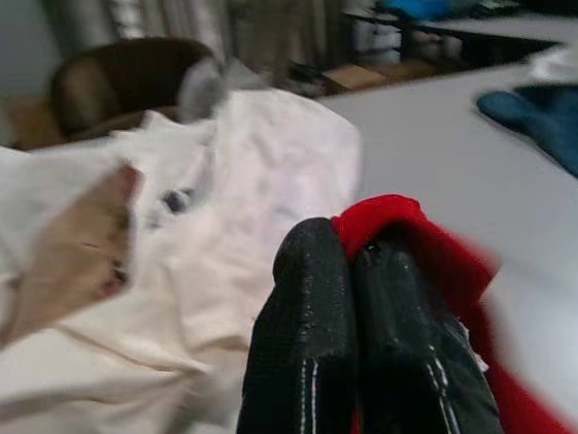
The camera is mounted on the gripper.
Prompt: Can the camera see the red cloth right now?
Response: Yes

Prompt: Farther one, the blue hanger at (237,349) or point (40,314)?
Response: No blue hanger in this image

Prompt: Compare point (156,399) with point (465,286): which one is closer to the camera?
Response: Point (465,286)

